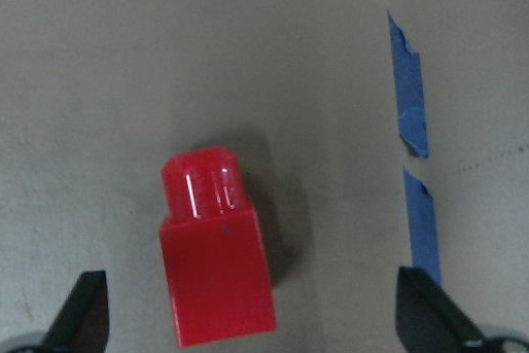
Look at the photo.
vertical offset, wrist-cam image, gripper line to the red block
up 1.3 cm
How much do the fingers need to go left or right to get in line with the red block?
left 1.1 cm
